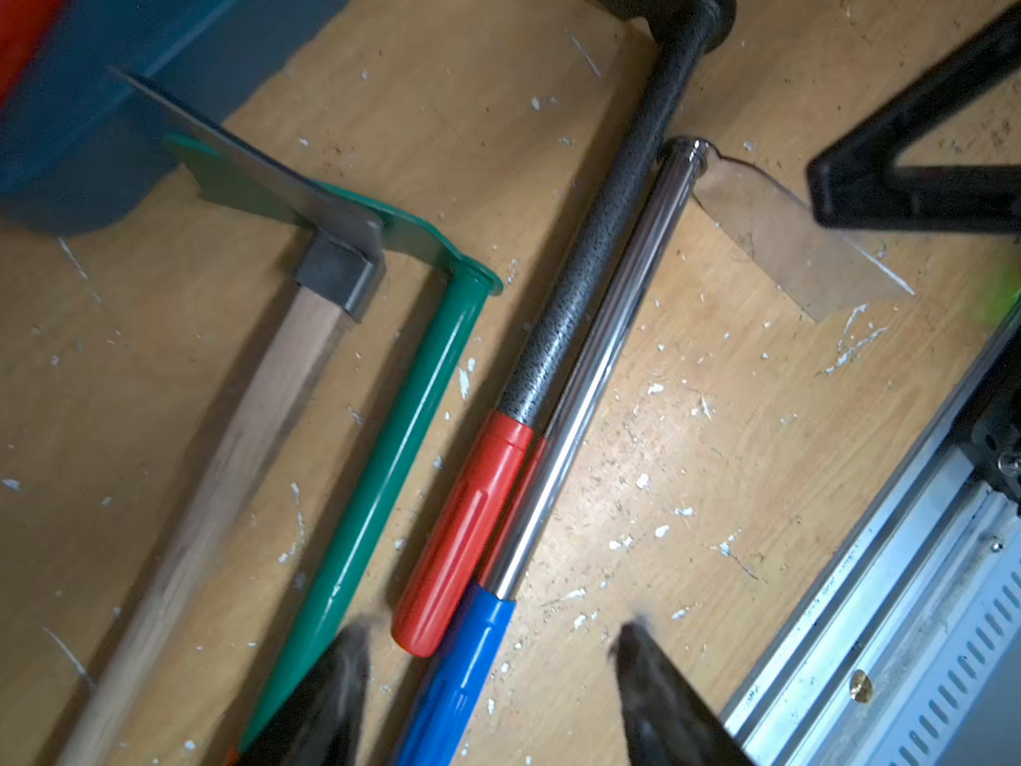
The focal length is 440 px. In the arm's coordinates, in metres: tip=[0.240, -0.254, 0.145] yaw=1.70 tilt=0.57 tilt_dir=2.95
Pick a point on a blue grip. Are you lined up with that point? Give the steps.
Blue grip: pixel (461, 665)
Going straight down, the gripper lands at: (425, 515)
Error right in the image ≈ 0.015 m
Error up in the image ≈ -0.062 m
Image right, in the arm's axes = (cos(yaw), sin(yaw)) = (cos(1.70), sin(1.70)) = (-0.129, 0.992)
Image up, in the arm's axes = (-sin(yaw), cos(yaw)) = (-0.992, -0.129)
Move = error right · image right + error up · image up = 0.015 · (-0.129, 0.992) + (-0.062) · (-0.992, -0.129) = (0.060, 0.023) m
New position = tip + move = (0.240, -0.254) + (0.060, 0.023) = (0.300, -0.231) m
Length of the move = √(0.060² + 0.023²) = 0.064 m
Lined up (within 0.02 m)? 0.064 ≥ 0.02, so no
